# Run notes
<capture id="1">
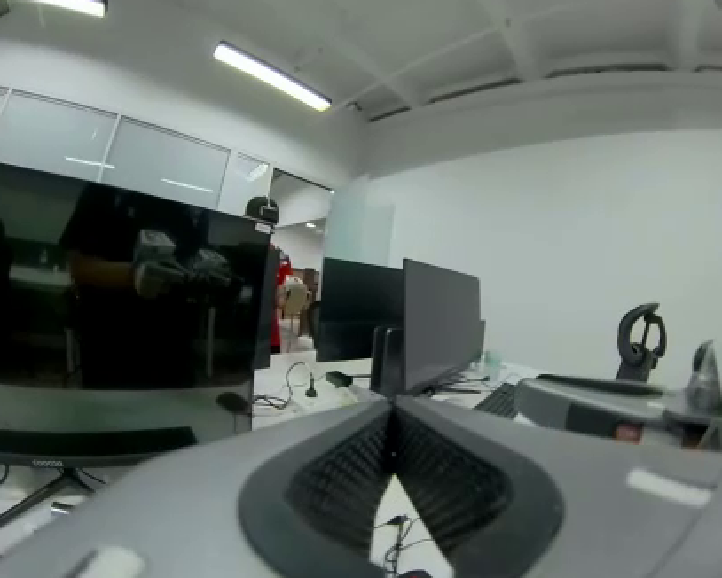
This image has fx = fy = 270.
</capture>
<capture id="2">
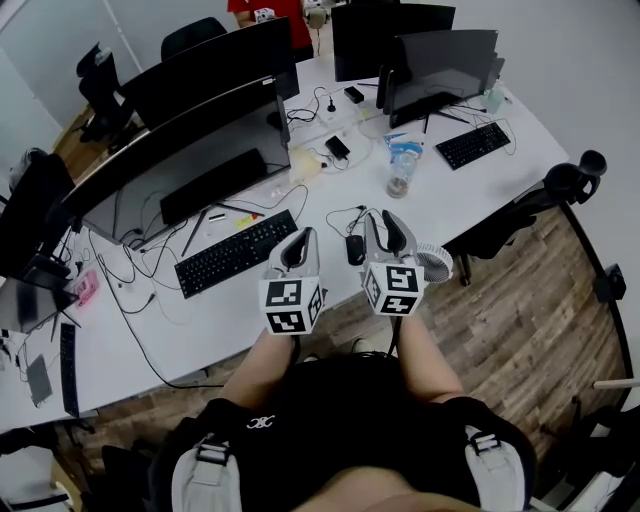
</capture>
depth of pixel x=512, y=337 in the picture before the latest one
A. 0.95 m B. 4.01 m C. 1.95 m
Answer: C.
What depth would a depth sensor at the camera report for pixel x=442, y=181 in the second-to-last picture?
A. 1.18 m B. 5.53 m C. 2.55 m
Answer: C.
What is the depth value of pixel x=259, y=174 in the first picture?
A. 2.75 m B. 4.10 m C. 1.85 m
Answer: A.
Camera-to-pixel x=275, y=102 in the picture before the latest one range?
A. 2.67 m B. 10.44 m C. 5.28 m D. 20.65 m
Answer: A.
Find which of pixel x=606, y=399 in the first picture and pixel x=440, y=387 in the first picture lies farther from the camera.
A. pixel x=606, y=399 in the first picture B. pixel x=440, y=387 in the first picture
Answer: B.
